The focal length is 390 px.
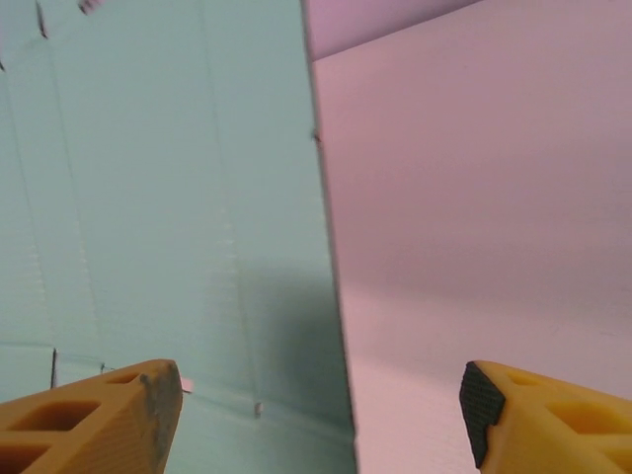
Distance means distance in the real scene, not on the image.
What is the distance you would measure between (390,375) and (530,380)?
266 millimetres

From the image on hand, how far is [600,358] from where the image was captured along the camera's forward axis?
246mm

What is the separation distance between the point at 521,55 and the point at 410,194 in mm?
181

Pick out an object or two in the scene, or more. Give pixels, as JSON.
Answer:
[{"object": "green card", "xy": [179, 197]}]

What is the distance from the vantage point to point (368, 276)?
389 millimetres

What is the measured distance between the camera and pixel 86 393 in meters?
0.074

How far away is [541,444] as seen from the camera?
6.2 centimetres

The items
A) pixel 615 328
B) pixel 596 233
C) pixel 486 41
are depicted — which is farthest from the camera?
pixel 486 41

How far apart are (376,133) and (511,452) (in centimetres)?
44.1

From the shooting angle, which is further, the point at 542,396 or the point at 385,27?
the point at 385,27

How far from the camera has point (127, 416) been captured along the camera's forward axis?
0.235 feet

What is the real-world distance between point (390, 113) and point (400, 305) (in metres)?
0.251

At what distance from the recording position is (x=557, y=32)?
0.378 m

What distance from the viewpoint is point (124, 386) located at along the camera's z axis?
7.6 cm

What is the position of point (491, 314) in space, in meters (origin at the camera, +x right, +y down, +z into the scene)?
(0.135, 0.061, 0.300)

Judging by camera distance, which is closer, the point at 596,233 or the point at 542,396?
the point at 542,396

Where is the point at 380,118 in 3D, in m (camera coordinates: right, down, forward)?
(0.079, -0.150, 0.487)

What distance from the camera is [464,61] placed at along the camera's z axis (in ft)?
1.441
